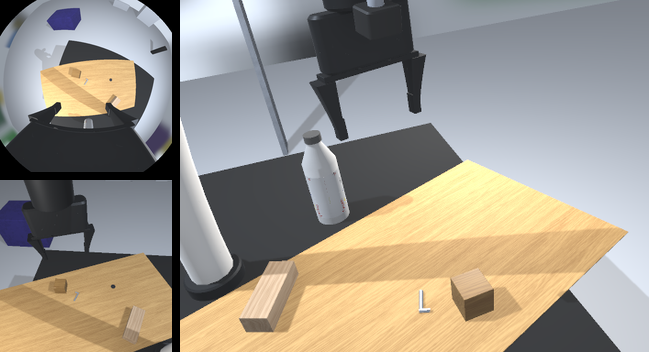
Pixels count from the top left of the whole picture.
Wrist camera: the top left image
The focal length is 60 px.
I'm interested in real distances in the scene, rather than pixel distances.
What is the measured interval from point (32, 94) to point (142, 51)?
2968 mm

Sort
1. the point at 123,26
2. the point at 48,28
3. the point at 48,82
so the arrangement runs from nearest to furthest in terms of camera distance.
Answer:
the point at 48,82, the point at 123,26, the point at 48,28

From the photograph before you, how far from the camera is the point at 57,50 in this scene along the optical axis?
1.044 m

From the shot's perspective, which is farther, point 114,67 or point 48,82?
point 48,82

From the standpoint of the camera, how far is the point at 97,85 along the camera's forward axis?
14.79 inches

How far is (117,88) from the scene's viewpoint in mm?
373

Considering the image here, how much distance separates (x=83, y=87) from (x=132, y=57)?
1348 mm

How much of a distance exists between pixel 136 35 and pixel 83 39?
57.73 inches

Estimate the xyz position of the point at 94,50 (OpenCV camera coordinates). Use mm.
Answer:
(51, -223, 354)

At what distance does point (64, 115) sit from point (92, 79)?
0.325m

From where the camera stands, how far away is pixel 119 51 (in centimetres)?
101.0

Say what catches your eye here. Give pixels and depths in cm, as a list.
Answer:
- coin (110,79): 36.7 cm
- hex key (86,81): 37.0 cm
- block (76,73): 33.0 cm

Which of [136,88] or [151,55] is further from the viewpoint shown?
[151,55]

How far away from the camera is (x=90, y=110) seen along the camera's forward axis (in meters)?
0.395

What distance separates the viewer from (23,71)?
111.5 centimetres

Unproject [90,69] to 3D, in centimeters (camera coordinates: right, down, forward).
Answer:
(2.7, -9.9, 36.6)

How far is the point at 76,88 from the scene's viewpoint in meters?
0.382

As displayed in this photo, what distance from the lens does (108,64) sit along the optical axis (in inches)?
14.14
